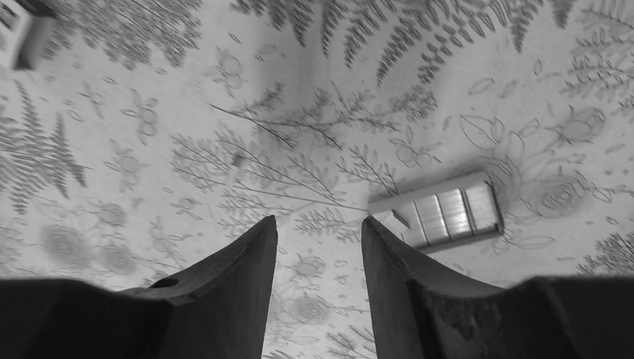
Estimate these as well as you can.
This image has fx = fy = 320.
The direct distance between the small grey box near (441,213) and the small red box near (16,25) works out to 24.1 cm.
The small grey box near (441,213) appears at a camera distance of 18.3 cm.
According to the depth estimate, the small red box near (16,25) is 16.0 cm from the camera.
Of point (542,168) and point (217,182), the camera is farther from point (217,182).
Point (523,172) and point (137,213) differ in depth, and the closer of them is point (523,172).
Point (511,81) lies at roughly 15.8 cm from the camera.
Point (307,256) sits 21.5 cm from the camera.
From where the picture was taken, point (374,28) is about 15.6 cm away.
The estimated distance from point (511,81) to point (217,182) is 17.1 cm.
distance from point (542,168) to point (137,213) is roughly 24.9 cm
